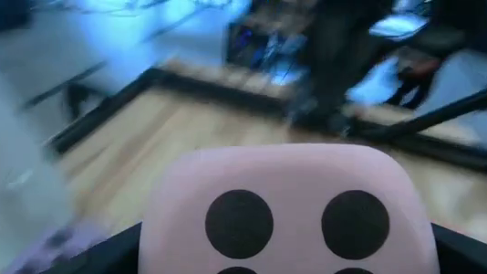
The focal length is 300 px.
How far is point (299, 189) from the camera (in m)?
0.07
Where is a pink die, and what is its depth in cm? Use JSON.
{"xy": [287, 243], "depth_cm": 7.3}
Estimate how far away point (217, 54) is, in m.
2.93
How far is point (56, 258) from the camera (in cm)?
23.7
